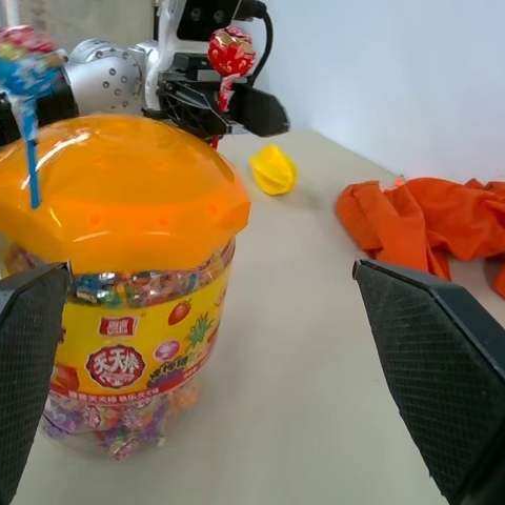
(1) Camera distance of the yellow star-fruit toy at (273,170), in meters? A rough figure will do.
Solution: About 0.63 m
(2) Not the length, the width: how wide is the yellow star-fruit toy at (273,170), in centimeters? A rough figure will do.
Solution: About 7 cm
